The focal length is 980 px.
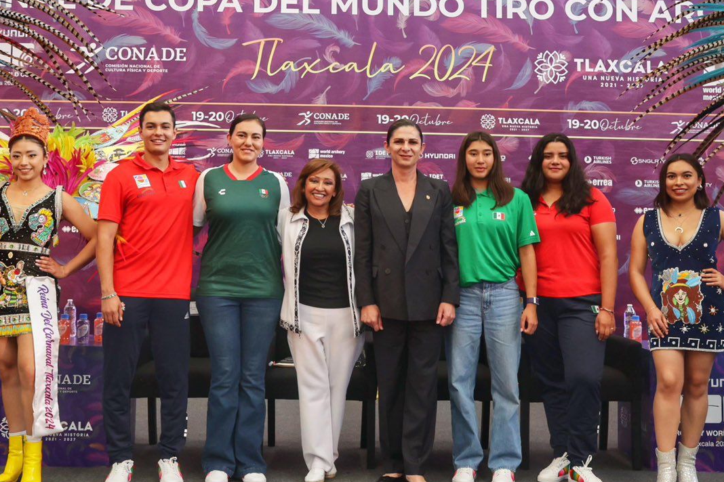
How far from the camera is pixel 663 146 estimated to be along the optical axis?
5879mm

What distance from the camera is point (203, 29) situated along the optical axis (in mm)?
5730

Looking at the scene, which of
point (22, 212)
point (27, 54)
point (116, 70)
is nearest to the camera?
point (22, 212)

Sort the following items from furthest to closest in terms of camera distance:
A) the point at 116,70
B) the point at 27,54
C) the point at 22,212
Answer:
the point at 116,70 → the point at 27,54 → the point at 22,212

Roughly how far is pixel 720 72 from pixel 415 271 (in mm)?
1486

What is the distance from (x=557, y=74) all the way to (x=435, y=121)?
80cm

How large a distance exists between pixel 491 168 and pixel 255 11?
243cm

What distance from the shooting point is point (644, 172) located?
5874mm

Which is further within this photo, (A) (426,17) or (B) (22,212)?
(A) (426,17)

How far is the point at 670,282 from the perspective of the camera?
3814mm

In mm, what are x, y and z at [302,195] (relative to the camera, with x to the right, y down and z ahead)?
(-237, -184, 3902)

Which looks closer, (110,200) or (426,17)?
(110,200)

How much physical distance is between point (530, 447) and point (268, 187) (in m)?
1.85

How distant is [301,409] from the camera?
3.90 m

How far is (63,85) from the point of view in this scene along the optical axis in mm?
5487

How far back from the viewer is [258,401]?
12.8 feet

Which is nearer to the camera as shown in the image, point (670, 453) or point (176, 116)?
point (670, 453)

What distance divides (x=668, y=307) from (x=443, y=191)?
976 mm

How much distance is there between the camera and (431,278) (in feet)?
12.4

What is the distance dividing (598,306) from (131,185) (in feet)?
6.29

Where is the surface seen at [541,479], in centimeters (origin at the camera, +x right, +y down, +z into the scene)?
(72, 95, 398)

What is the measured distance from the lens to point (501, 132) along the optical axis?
229 inches

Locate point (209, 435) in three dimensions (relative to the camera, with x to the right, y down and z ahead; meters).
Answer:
(-0.60, 0.77, 3.90)
